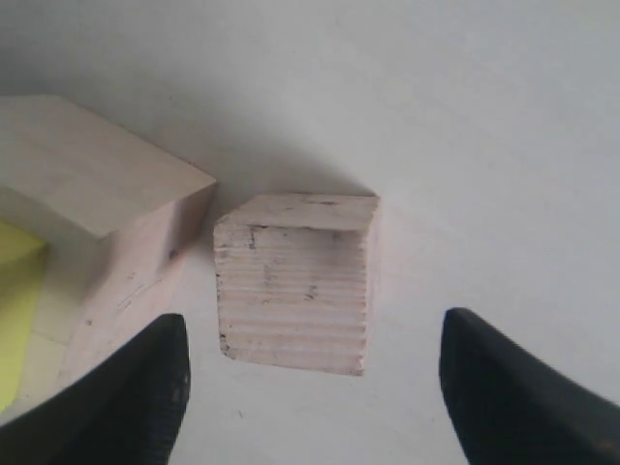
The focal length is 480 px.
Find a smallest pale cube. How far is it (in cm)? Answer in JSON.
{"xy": [295, 254], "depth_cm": 15.0}
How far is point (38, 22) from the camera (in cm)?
20.3
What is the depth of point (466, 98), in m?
0.172
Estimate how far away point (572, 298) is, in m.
0.182
